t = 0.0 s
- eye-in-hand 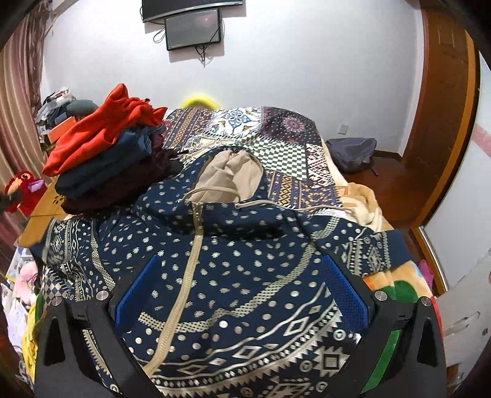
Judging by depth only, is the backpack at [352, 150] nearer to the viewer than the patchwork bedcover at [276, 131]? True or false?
false
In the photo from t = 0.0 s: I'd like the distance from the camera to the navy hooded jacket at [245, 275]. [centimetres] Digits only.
25.5
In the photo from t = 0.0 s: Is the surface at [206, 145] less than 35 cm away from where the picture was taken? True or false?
false
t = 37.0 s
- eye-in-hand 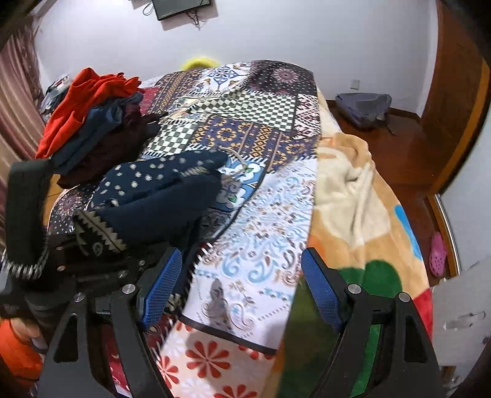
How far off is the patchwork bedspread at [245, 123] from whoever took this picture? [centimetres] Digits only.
42.1
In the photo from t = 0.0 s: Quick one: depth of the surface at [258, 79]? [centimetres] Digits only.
121.0
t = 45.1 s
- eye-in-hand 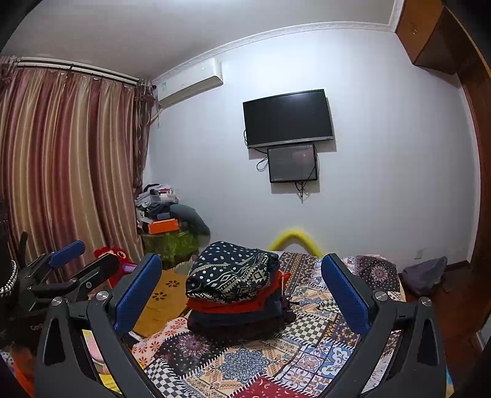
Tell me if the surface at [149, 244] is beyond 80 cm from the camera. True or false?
true
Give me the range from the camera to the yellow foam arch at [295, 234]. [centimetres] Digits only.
155.7
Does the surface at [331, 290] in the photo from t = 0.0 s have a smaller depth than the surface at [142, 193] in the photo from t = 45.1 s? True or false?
true
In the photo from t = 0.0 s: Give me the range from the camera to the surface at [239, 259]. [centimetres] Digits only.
28.9
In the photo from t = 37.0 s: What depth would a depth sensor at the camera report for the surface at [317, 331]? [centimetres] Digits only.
11.9
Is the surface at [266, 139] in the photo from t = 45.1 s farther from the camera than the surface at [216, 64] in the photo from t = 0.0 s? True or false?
true
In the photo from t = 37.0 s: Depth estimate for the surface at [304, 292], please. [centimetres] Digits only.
14.2
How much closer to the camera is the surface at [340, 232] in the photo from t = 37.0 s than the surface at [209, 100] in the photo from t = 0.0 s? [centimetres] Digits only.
112.2
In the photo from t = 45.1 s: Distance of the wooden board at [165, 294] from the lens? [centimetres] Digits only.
84.7
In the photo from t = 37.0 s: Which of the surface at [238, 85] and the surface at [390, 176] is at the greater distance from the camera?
surface at [390, 176]
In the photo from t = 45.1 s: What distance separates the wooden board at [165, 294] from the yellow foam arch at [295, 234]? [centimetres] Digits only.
113.6
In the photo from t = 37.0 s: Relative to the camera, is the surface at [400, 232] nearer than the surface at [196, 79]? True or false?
true
